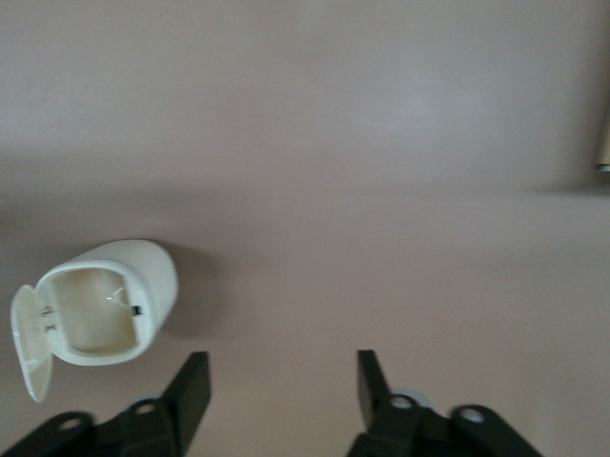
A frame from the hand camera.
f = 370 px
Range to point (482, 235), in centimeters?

56.3cm from the camera.

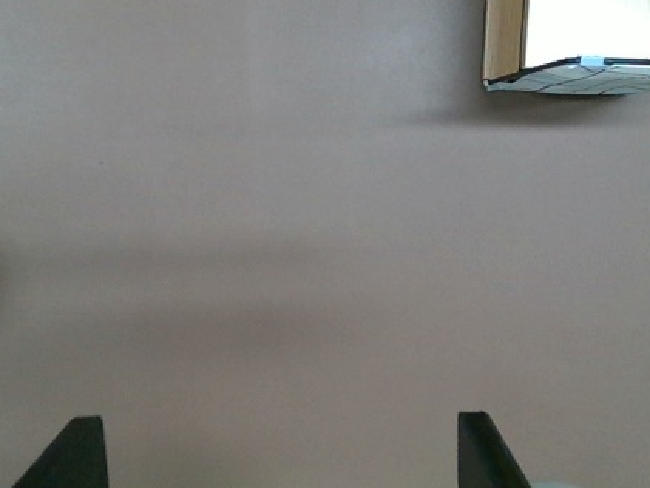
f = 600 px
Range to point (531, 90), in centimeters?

61.5cm from the camera.

